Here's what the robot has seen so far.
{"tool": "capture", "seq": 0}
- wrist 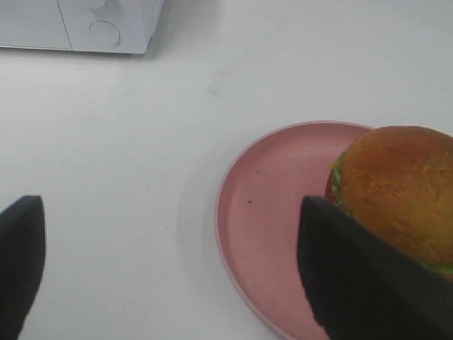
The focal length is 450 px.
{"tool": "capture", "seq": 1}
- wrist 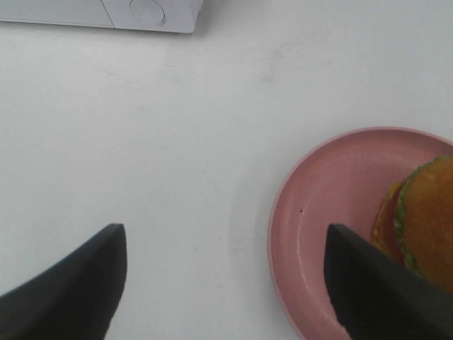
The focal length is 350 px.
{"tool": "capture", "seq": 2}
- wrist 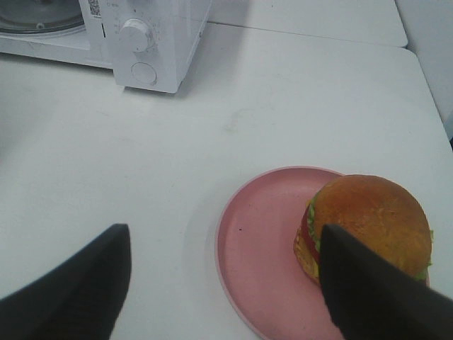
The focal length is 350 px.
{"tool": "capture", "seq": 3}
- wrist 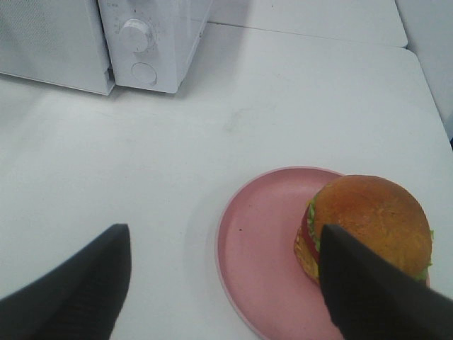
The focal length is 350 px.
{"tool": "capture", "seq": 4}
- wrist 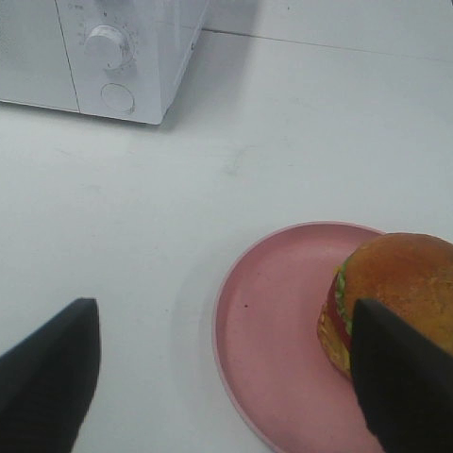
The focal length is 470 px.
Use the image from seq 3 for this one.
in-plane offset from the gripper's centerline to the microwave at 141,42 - left by 9.9 cm, then up by 4.7 cm
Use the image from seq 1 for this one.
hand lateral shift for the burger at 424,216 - right by 13.5 cm
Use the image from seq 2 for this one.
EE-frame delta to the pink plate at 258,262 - right by 3.7 cm, then down by 16.1 cm, then forward by 20.2 cm
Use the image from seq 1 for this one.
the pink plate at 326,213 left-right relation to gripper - right
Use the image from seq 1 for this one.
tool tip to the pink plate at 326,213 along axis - 17.7 cm
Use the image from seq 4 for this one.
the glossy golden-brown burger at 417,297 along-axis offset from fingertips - 15.8 cm
